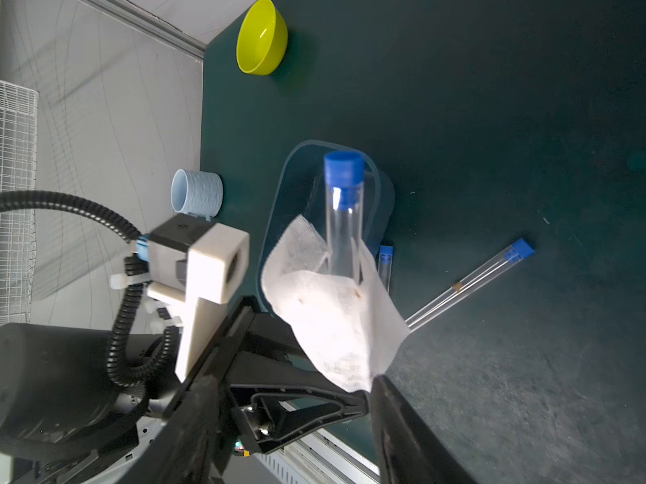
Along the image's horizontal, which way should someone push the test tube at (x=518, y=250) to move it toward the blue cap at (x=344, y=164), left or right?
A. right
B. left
B
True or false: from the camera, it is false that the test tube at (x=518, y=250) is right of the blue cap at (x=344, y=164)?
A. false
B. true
A
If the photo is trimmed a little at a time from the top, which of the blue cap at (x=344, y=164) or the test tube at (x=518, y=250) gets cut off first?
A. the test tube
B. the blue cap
B
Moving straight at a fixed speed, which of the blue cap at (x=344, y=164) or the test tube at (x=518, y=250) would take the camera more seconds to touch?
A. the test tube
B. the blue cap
A
